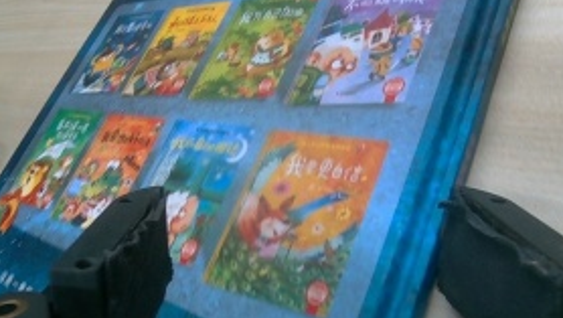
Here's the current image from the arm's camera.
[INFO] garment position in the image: Not in frame
[INFO] the book located at 262,144 compared to the surface at 242,23, nearer: The book located at 262,144
